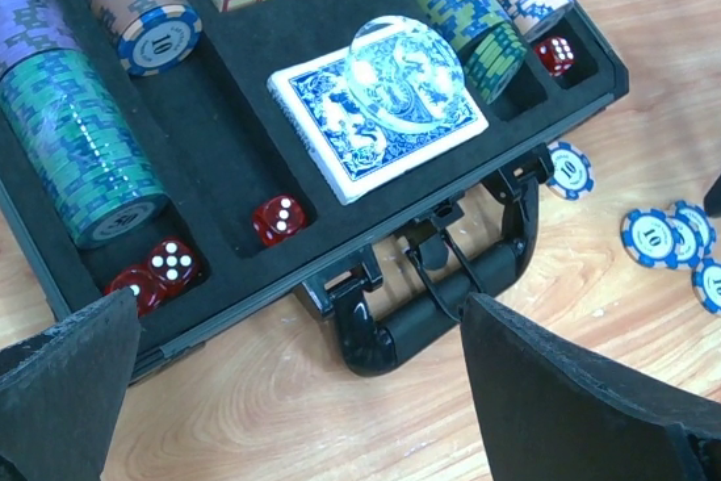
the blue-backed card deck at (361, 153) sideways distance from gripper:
26 millimeters to the right
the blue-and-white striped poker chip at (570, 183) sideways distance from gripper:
168 millimeters to the right
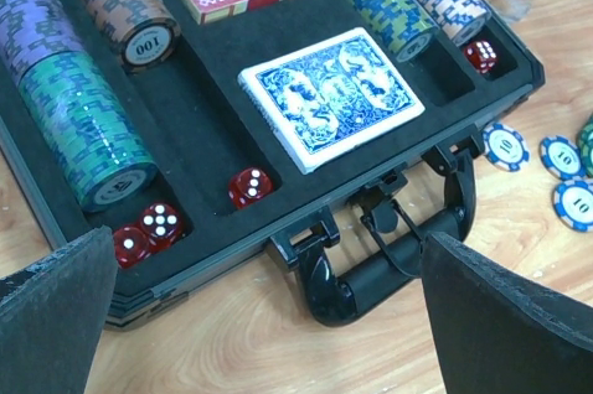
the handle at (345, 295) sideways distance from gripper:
40 millimeters to the right
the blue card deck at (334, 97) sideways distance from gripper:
35 millimeters to the right
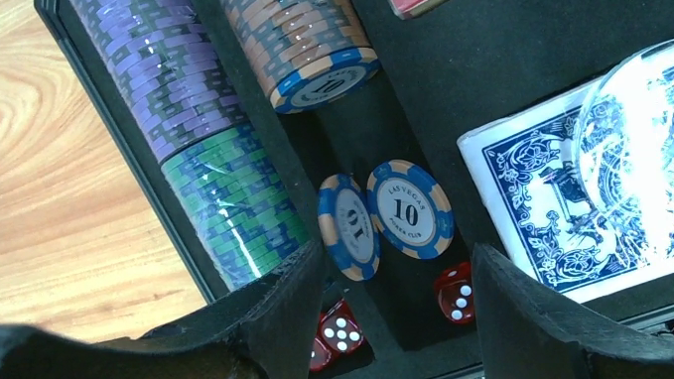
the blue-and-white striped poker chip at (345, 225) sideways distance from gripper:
18 millimeters to the left
